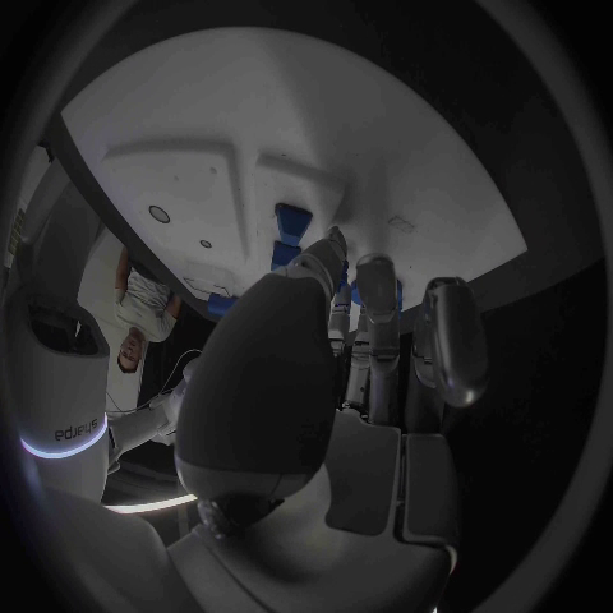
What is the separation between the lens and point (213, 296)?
0.290m

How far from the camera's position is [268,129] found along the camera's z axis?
0.067m

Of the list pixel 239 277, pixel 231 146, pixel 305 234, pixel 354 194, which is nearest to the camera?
pixel 231 146

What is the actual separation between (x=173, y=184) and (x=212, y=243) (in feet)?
0.209

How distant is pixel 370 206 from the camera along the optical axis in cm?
10.1

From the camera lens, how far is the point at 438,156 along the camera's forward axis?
0.060m

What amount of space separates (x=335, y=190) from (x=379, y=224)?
0.143 ft

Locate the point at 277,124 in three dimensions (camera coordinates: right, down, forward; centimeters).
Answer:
(-1.5, -7.1, 6.5)

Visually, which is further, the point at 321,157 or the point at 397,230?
the point at 397,230

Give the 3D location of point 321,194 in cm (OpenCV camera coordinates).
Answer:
(0.7, -5.2, 9.1)

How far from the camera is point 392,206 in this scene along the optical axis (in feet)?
0.316

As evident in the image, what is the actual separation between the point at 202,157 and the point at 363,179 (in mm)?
92

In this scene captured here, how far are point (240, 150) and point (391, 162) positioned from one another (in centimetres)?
8.2

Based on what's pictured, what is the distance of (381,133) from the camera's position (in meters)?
0.061

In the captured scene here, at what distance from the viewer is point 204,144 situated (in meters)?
0.071

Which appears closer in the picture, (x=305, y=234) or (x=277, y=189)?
(x=277, y=189)

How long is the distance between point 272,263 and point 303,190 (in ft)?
0.179

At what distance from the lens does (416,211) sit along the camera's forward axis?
0.309ft

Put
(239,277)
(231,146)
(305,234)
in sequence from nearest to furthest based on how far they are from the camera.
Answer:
1. (231,146)
2. (305,234)
3. (239,277)

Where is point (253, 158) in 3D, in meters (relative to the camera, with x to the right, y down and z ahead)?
(-0.032, -0.068, 0.082)

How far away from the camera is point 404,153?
66 millimetres

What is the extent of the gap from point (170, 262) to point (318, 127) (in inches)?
10.69
